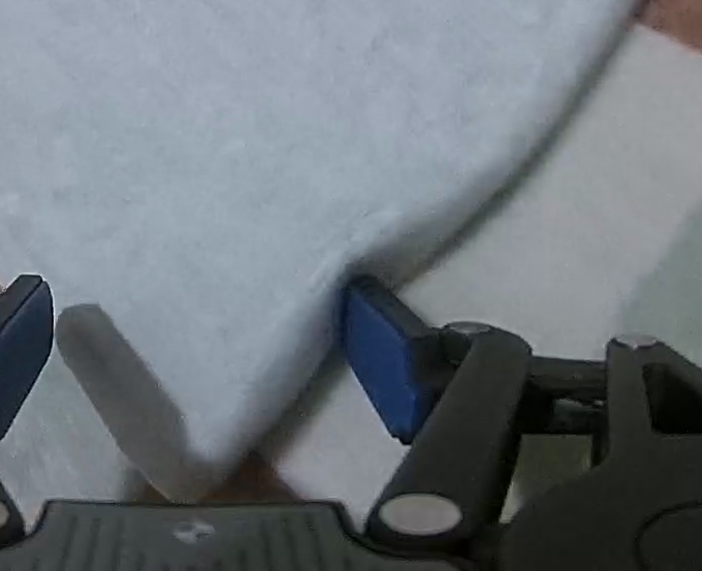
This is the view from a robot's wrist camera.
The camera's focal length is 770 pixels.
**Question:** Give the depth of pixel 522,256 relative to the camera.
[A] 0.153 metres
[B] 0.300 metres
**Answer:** [A] 0.153 metres

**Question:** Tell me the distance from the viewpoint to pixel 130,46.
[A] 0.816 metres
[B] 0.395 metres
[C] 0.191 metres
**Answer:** [C] 0.191 metres

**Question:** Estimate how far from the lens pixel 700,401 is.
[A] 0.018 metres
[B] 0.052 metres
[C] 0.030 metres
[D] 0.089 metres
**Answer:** [D] 0.089 metres

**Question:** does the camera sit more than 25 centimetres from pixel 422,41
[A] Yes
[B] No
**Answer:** [B] No

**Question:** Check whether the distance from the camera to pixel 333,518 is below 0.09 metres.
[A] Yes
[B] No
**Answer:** [A] Yes

